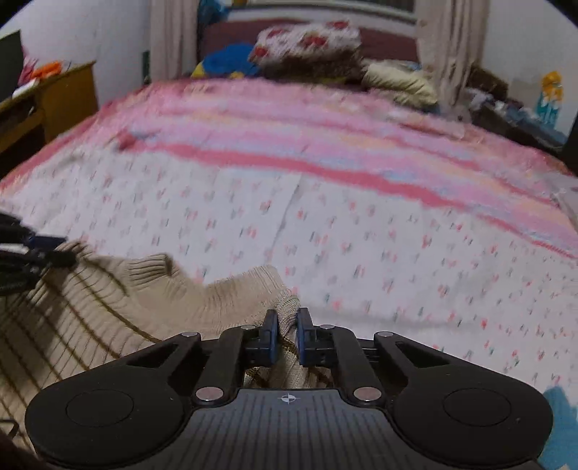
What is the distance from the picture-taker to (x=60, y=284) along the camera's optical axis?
0.610 feet

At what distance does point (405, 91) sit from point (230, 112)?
964 millimetres

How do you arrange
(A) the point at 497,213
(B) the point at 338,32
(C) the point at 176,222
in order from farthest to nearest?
(B) the point at 338,32, (A) the point at 497,213, (C) the point at 176,222

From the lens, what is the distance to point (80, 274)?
204mm

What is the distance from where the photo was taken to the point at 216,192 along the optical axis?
12.99 inches

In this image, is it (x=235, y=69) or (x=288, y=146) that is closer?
(x=288, y=146)

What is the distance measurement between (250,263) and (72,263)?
0.189 metres

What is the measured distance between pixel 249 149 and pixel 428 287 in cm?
34.2

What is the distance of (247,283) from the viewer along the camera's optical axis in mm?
201

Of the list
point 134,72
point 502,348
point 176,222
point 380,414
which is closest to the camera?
point 380,414

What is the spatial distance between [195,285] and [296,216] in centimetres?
14.8

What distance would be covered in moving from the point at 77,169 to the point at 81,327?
0.340 m

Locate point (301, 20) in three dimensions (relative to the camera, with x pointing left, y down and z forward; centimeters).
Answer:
(-7.8, -157.7, 134.7)

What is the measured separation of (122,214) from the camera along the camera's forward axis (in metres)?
0.305

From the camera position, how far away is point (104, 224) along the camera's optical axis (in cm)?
29.0

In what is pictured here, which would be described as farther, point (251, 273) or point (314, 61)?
point (314, 61)

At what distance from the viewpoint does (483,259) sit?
0.269m

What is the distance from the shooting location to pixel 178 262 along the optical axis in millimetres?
257

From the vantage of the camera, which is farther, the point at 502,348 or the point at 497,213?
the point at 497,213

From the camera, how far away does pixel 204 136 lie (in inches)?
18.41

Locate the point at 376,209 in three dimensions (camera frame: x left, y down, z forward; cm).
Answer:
(-11.0, -5.2, 32.7)

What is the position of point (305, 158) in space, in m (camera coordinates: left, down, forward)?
(-0.025, -0.144, 0.407)

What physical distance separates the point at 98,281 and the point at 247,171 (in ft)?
0.813
